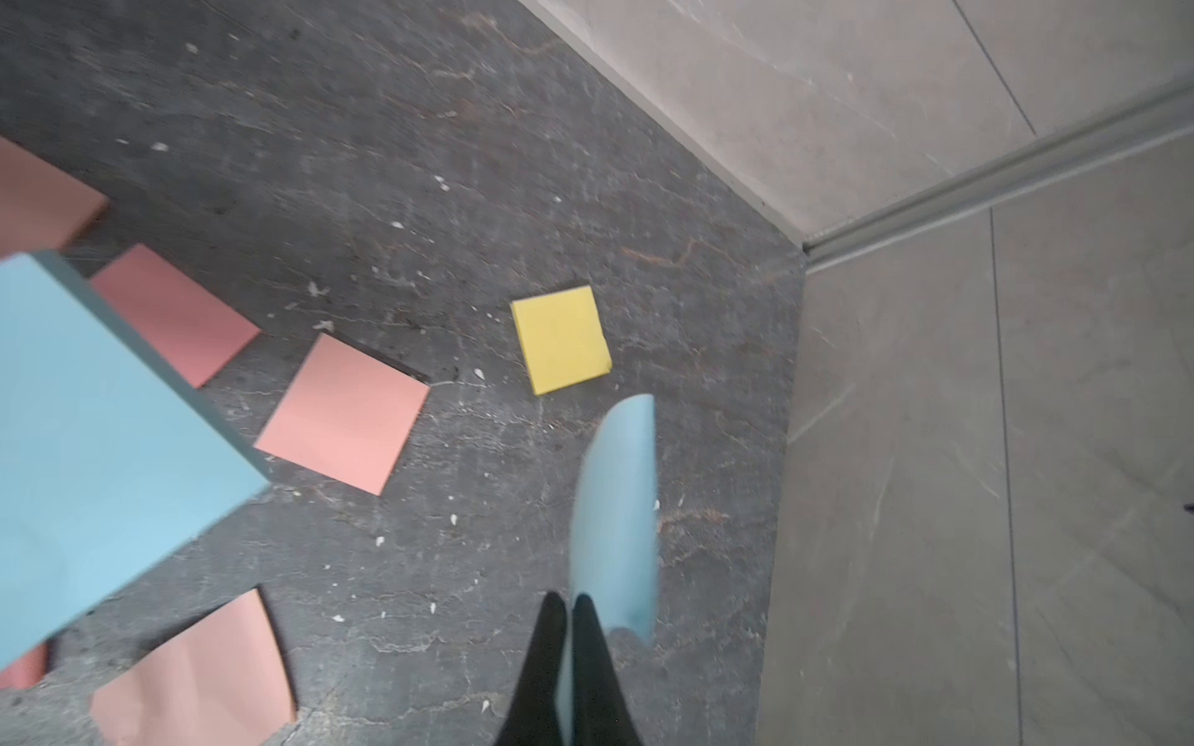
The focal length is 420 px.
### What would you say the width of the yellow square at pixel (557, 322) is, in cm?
About 7.6 centimetres.

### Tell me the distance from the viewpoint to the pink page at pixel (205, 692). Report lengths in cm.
About 23.2 centimetres.

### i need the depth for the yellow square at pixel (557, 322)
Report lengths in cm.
About 37.1 centimetres.

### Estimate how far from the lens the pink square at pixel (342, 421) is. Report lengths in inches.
About 10.9 inches.

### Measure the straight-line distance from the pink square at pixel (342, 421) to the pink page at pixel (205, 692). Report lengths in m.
About 0.152 metres.

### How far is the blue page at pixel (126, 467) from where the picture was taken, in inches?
About 4.4 inches.

